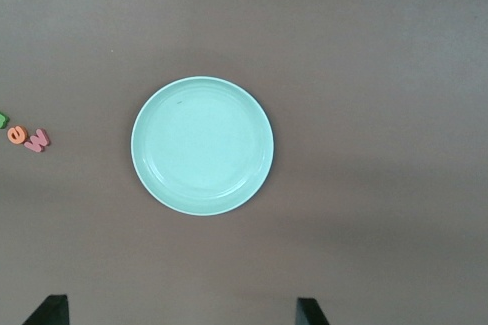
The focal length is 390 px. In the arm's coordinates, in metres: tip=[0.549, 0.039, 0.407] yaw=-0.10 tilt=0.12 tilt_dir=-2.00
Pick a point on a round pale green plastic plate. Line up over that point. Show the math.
Round pale green plastic plate: at (201, 138)
Spot straight below the gripper: (212, 142)
Offset right in the picture ≈ -0.017 m
Offset up in the picture ≈ 0.005 m
Picture right, in the arm's axes = (cos(yaw), sin(yaw)) = (cos(-0.10), sin(-0.10)) = (0.995, -0.100)
Picture up, in the arm's axes = (-sin(yaw), cos(yaw)) = (0.100, 0.995)
Move = offset right × picture right + offset up × picture up = -0.017 × (0.995, -0.100) + 0.005 × (0.100, 0.995) = (-0.016, 0.007) m
Goal = tip + move = (0.549, 0.039) + (-0.016, 0.007) = (0.533, 0.046) m
Distance to move = √((-0.016)² + 0.007²) = 0.017 m
Lined up to begin with (within 0.02 m)? 0.017 < 0.02, so yes
